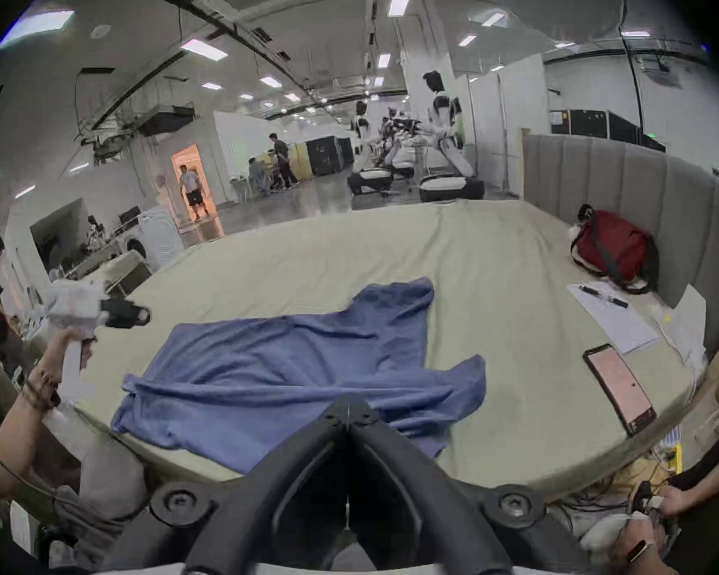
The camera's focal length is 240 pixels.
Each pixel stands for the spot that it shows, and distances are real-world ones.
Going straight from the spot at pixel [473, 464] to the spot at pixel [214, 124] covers 7.94 metres.
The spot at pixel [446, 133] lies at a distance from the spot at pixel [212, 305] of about 2.45 metres.
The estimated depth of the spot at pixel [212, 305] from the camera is 0.57 metres.
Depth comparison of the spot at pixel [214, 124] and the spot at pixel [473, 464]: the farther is the spot at pixel [214, 124].
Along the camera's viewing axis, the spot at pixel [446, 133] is 2.00 metres out.
